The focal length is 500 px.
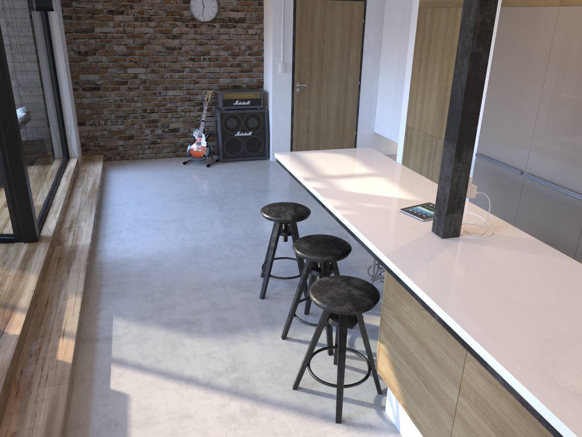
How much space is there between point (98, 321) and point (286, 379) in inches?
53.8

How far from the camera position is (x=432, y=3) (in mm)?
4760

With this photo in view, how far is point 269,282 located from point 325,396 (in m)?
1.30

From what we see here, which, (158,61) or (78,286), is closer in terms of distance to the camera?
(78,286)

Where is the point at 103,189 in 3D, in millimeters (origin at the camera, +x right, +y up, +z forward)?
(-2159, 420, 5809)

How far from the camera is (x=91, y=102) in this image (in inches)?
258

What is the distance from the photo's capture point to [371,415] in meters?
2.60

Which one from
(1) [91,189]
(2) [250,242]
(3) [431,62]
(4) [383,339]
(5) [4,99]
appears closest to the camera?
(4) [383,339]

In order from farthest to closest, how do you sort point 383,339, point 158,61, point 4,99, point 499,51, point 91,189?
point 158,61, point 91,189, point 499,51, point 4,99, point 383,339

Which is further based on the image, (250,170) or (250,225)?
(250,170)

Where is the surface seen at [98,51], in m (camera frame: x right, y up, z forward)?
(-2.44, 2.20, 6.36)

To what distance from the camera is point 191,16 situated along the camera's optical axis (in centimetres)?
652

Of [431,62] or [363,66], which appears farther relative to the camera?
[363,66]

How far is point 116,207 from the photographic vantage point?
5292 mm

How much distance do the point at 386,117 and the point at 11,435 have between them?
5.89m

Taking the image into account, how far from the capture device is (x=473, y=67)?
7.06 feet

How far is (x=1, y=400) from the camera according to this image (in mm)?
2419

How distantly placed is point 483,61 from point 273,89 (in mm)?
4820

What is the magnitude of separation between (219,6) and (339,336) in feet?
17.9

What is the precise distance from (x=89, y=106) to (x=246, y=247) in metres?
3.54

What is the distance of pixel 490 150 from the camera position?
417cm

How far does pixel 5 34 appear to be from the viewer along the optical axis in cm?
375

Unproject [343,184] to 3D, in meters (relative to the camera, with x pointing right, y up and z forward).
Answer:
(0.33, 0.27, 3.23)
